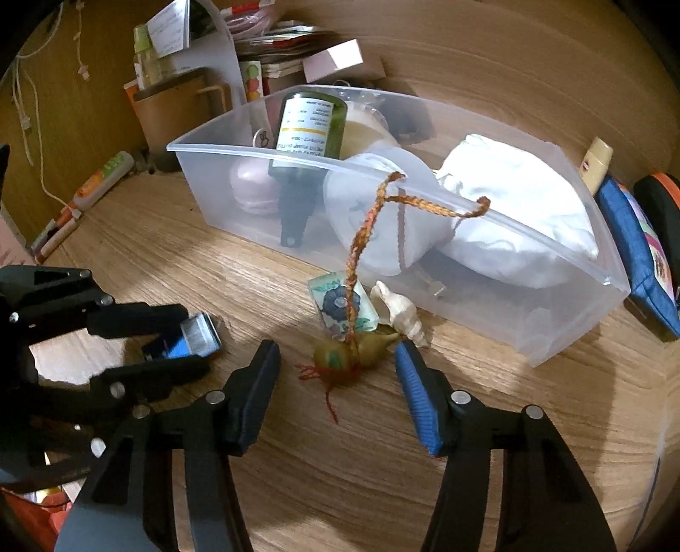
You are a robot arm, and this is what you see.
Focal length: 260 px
Locate the tabletop with one point. Answer "can't see it" if you can't see it. -> column 298, row 467
Find the gourd charm and give the pixel. Answer "can't see it" if you can't see it. -> column 349, row 357
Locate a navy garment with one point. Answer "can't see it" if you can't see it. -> can't see it
